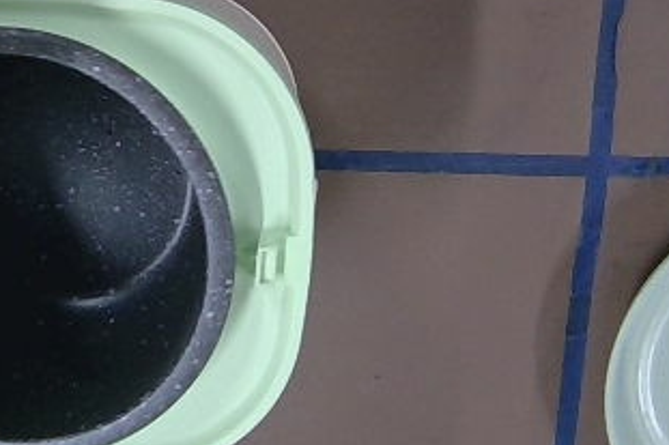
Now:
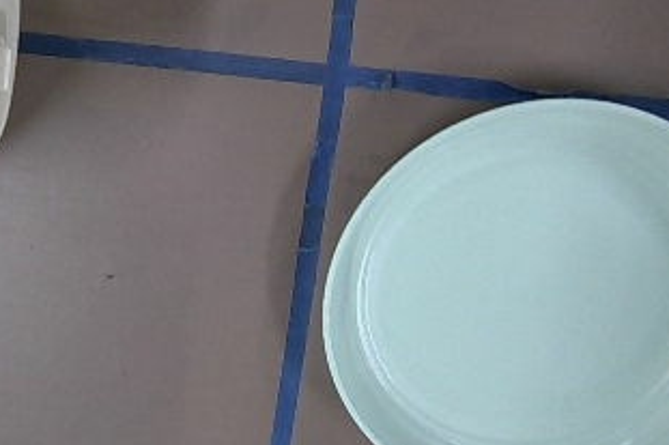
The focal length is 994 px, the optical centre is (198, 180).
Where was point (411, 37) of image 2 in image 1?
out of view
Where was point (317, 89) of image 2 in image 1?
[579, 181]
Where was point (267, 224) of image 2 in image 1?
[534, 316]
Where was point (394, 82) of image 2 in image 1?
[657, 169]
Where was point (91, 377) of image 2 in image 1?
out of view
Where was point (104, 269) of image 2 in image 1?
[371, 370]
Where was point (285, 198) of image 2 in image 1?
[551, 289]
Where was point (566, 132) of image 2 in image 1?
out of view
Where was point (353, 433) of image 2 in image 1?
out of view
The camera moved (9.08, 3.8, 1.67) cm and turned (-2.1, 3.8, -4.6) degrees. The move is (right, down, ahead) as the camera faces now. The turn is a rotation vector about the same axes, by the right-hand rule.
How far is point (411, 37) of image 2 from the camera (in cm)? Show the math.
In image 1: out of view, so can't triangulate
Depth ≈ 44.3 cm
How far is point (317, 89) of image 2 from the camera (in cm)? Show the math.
In image 1: (579, 181)
Lens distortion: small
Without the rotation = (579, 181) rotated by (2.1, -3.8, 4.6) degrees = (505, 172)
Disparity in x = 505 − 317 = 188 px
Pixels from centre = 505 − 198 = 307 px
Depth = (focal length × move right − pixels from centre × move ahead) / disparity = (994 × 9.08 − 307 × 1.67) / 188 = (9025.52 − 512.69) / 188 = 8512.83 / 188 = 45.3 cm
